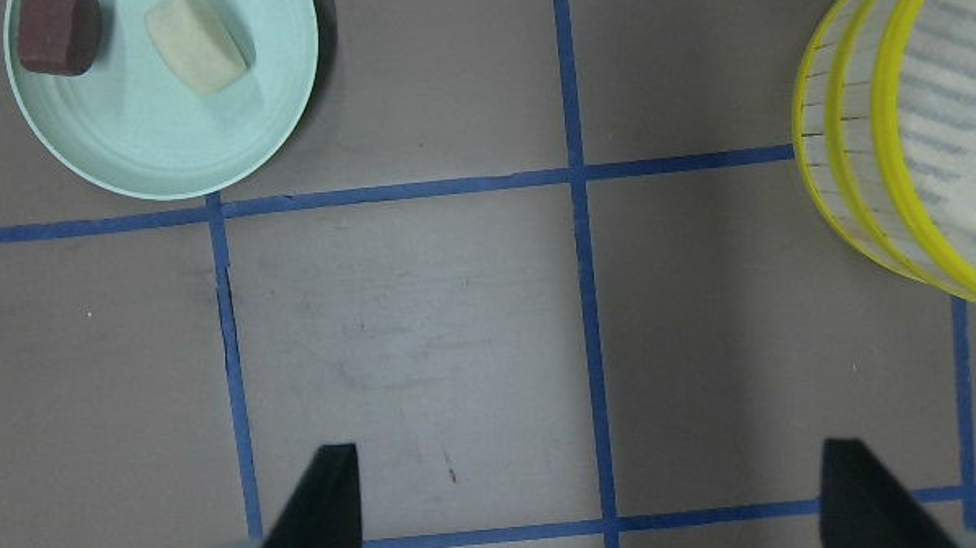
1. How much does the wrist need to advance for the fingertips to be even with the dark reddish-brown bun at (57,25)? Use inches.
Approx. 12.1 in.
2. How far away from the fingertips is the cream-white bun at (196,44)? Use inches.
Looks like 15.3 in.
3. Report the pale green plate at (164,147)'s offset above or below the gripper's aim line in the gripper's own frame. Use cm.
It's 4.9 cm up.
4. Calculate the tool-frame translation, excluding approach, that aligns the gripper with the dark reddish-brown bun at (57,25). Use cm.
It's 29.5 cm left and 12.4 cm up.
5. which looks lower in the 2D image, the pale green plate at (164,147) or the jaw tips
The jaw tips are lower in the 2D image.
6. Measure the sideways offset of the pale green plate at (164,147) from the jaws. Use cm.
Estimate: 25.1 cm left.
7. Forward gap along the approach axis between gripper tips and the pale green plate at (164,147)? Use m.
About 0.342 m.
